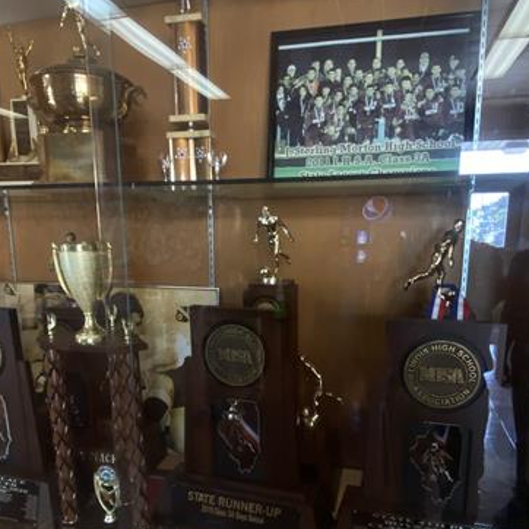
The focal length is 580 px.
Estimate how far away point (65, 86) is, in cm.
116.5
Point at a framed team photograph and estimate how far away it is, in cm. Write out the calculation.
Position in the image: (373, 98)
Edges: (269, 126), (477, 70)
Size in pixels = sqrt((477 - 269)^2 + (126 - 70)^2) = 215 px
Actual size: about 42.9 cm
Depth = focal length * actual size / size in pixels = 580 * 42.9 / 215 = 115.7 cm
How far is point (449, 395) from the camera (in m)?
1.02
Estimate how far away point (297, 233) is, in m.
1.29
